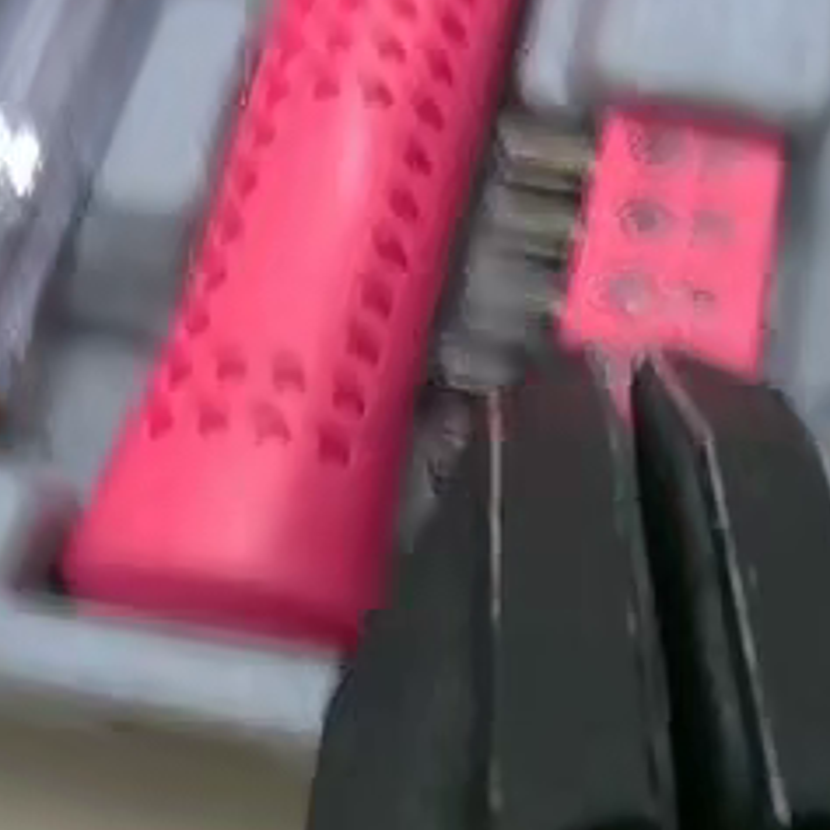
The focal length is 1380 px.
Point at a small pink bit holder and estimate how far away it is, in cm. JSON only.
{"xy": [667, 232], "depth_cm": 11.3}
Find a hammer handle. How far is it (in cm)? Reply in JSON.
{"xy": [337, 197], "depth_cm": 11.0}
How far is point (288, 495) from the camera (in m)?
0.098
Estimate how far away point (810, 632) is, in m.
0.065
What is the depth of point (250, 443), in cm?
9.9
